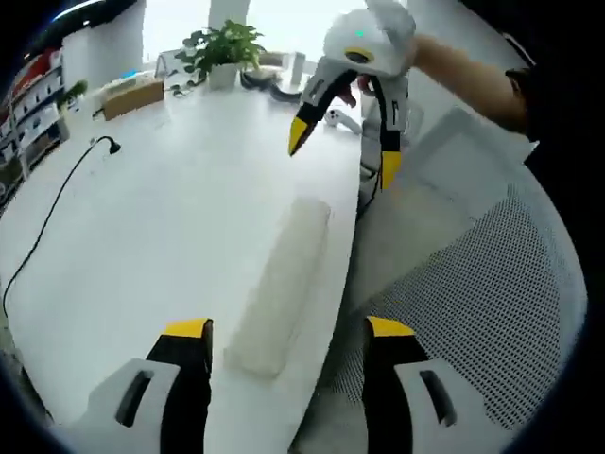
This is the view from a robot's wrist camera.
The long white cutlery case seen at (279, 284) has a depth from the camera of 23.5cm.
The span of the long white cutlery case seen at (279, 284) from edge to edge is 5.9cm.
